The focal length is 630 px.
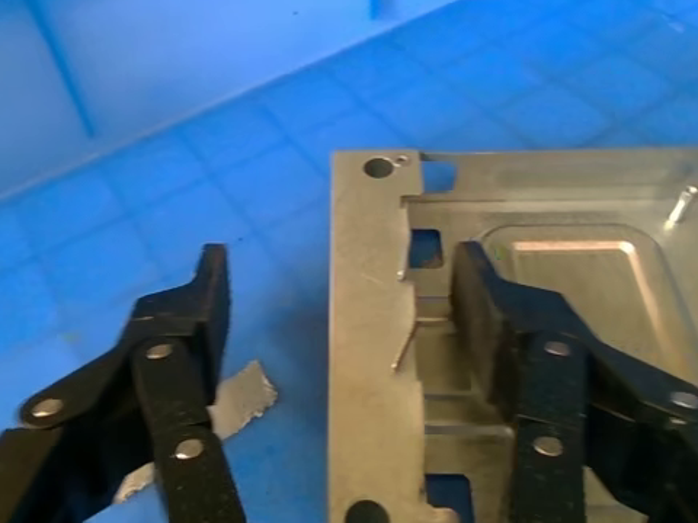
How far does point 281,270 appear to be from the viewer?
0.262 metres

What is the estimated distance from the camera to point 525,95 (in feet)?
1.076

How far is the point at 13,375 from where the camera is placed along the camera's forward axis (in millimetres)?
233

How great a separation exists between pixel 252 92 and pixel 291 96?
0.022 meters

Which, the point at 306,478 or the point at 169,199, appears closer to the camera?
the point at 306,478

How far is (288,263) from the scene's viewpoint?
264 mm

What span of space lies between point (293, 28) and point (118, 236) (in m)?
0.144

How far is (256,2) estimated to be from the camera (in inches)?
12.08

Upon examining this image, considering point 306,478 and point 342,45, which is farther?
point 342,45

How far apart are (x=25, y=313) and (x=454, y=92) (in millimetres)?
232

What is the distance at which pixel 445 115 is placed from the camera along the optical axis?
0.321 m

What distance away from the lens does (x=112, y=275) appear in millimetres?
263

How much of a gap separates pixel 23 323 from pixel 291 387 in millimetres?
115

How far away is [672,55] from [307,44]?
0.193 metres

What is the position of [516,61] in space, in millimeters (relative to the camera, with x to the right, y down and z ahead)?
(90, -108, 346)

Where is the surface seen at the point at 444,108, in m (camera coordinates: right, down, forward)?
(0.048, -0.078, 0.324)

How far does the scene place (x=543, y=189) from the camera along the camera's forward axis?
0.257 meters

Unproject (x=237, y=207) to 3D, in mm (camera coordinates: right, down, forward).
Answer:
(-51, -25, 285)

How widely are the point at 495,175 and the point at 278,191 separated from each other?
9.8cm

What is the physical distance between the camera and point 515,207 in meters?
0.257

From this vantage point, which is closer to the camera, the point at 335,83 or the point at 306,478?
the point at 306,478
